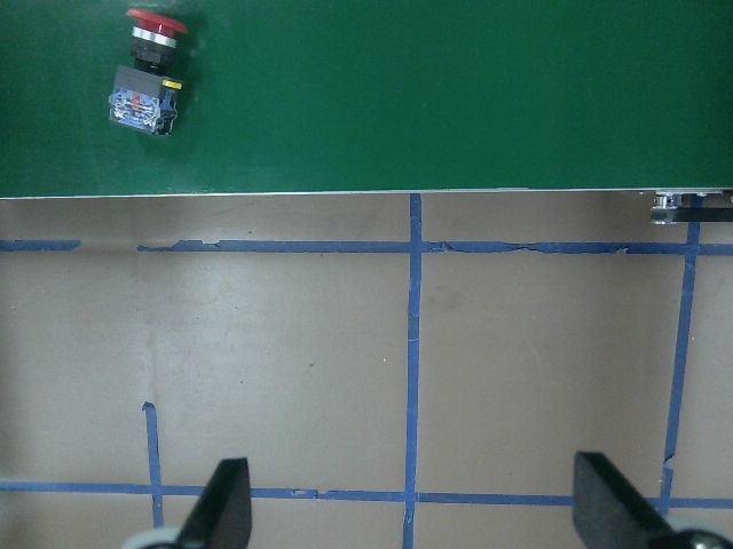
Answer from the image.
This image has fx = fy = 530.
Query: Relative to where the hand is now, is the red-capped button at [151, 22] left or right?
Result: Left.
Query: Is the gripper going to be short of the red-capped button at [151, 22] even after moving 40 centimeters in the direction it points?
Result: No.
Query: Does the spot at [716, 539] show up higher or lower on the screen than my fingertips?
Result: Lower.
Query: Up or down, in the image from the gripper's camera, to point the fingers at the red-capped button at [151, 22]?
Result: Up.
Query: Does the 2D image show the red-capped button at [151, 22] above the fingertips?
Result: Yes.
